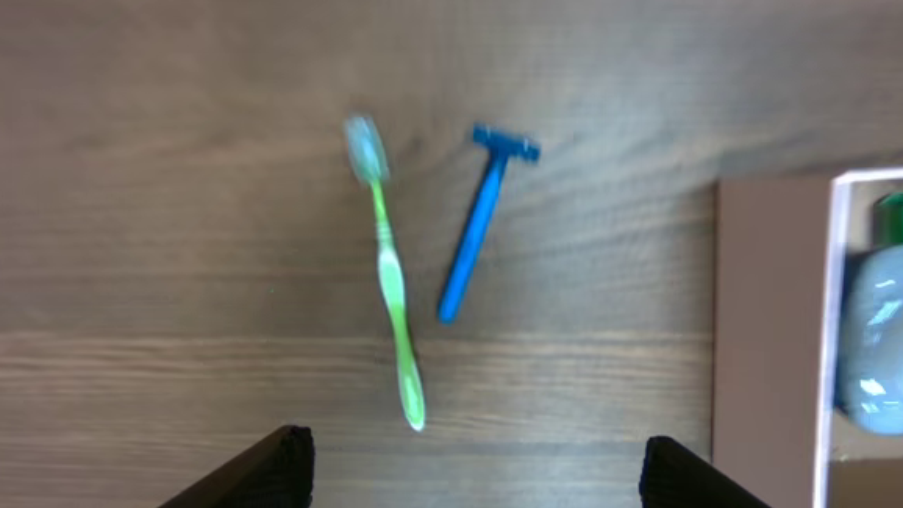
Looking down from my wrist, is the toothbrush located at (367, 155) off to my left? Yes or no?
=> yes
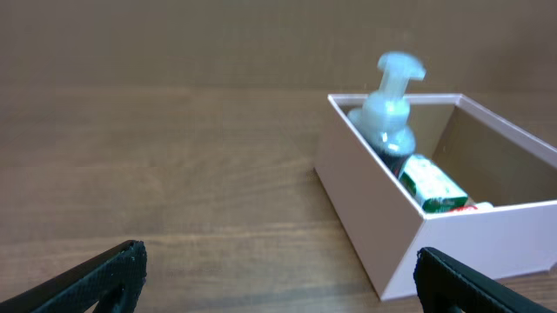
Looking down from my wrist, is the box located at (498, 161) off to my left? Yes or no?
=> no
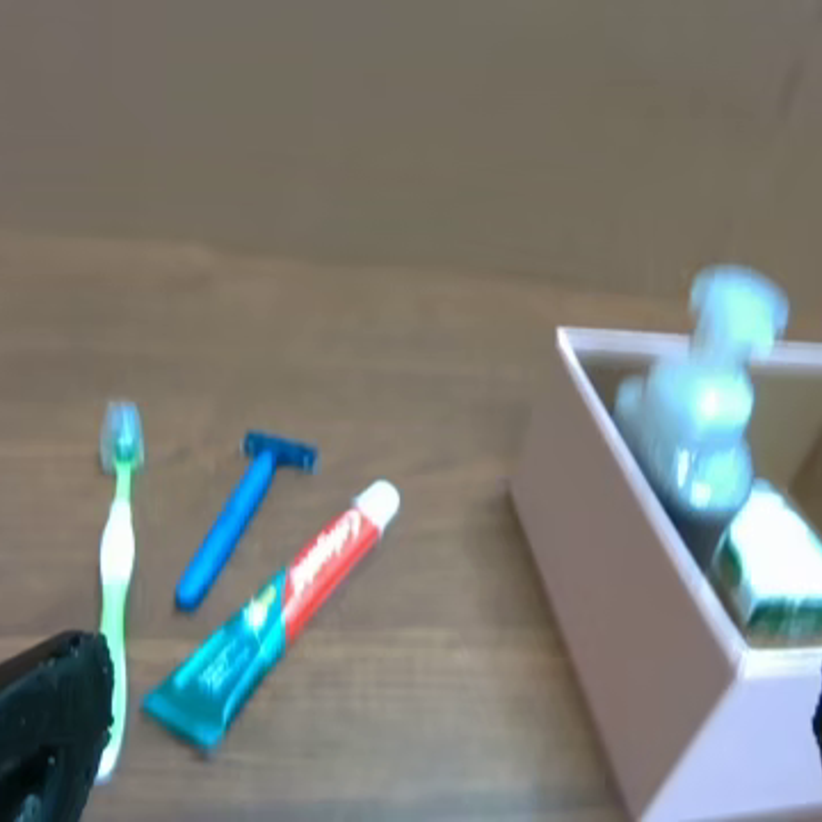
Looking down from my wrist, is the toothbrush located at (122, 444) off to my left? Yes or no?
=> yes
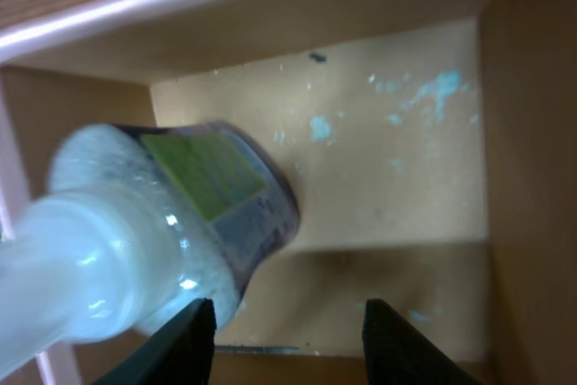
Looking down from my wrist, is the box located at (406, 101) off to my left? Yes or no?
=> no
